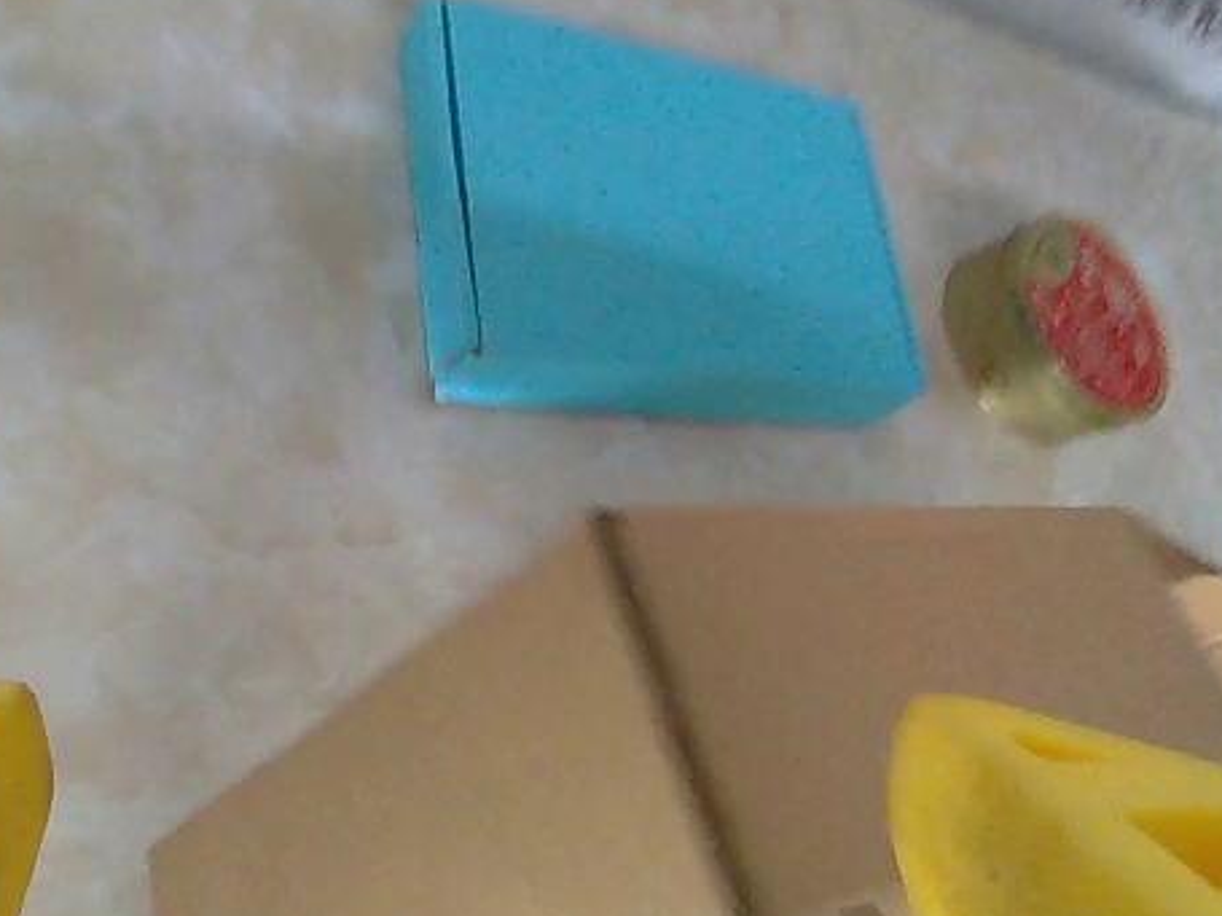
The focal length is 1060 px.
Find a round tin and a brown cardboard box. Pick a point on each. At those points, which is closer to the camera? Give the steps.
Round tin: pixel (1054, 329), depth ≈ 44.0 cm
Brown cardboard box: pixel (613, 791), depth ≈ 12.9 cm
Compare the depths: 12.9 < 44.0
Closer: brown cardboard box
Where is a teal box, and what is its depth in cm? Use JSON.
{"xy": [653, 235], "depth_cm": 35.9}
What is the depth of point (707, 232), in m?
0.371
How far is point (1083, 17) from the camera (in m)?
0.606
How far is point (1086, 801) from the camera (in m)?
0.070
